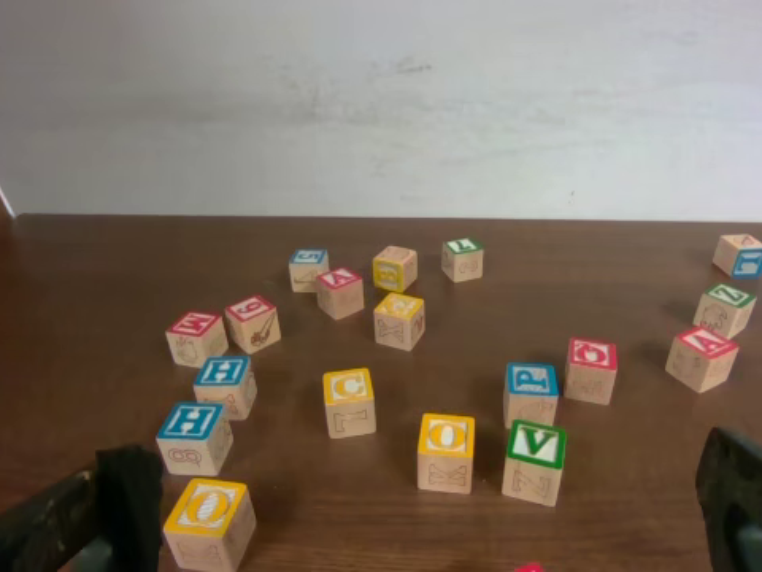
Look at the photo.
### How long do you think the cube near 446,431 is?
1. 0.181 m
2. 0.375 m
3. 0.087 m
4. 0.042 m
4

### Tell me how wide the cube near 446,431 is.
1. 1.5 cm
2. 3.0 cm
2

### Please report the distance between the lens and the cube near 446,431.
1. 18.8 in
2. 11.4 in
2

